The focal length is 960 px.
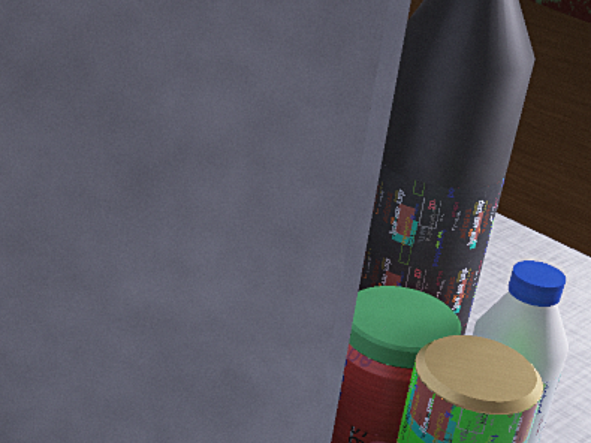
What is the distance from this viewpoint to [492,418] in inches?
18.79

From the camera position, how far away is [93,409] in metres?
0.41

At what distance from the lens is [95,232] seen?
36.8 centimetres

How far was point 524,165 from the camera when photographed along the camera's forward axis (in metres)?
2.70

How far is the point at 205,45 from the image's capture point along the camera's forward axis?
33.5cm

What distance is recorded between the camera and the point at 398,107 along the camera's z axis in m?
0.62

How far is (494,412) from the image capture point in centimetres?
47.6

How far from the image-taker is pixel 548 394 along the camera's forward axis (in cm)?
57.0

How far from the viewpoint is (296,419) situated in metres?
0.41
